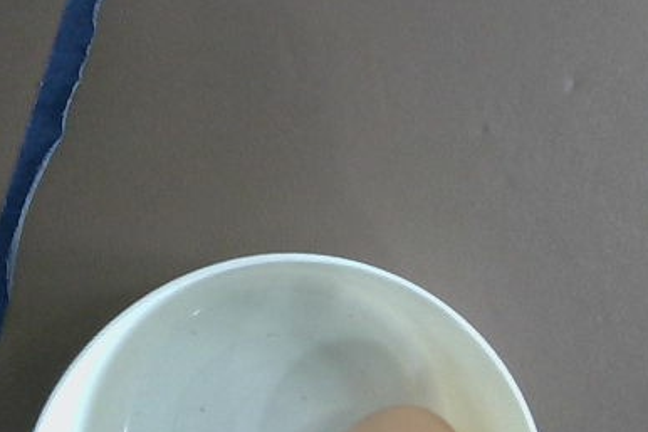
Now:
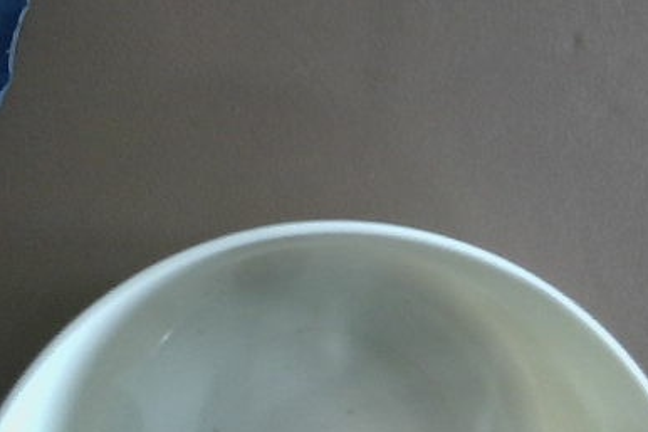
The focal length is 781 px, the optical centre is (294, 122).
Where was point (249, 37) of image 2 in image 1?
[244, 113]
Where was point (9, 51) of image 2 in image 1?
[63, 113]
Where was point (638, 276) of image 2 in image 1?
[522, 305]
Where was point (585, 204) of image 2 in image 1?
[485, 250]
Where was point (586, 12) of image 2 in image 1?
[492, 109]
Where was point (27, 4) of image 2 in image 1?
[79, 79]
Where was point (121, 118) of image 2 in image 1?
[145, 168]
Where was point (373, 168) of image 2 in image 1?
[331, 216]
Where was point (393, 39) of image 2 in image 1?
[351, 120]
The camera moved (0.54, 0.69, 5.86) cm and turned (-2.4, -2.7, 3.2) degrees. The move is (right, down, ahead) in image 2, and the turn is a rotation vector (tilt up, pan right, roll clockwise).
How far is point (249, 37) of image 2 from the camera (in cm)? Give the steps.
Match in image 1: (244, 113)
Lens distortion: small
With the camera's turn undone = (244, 113) rotated by (2.4, 2.7, -3.2) degrees = (279, 82)
Shift in y = 82 − 37 = 45 px
Pixels from centre = 82 − 122 = -40 px
Depth = (focal length × move down − pixels from centre × move ahead) / shift = (781 × 0.69 − (-40) × 5.86) / 45 = (538.89 − (-234.4)) / 45 = 773.29 / 45 = 17.2 cm
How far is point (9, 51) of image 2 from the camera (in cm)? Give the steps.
Match in image 1: (63, 113)
Lens distortion: small
With the camera's turn undone = (63, 113) rotated by (2.4, 2.7, -3.2) degrees = (101, 92)
Shift in x = 101 − 9 = 92 px
Pixels from centre = 101 − 294 = -193 px
Depth = (focal length × move right − pixels from centre × move ahead) / shift = (781 × 0.54 − (-193) × 5.86) / 92 = (421.74 − (-1130.98)) / 92 = 1552.72 / 92 = 16.9 cm
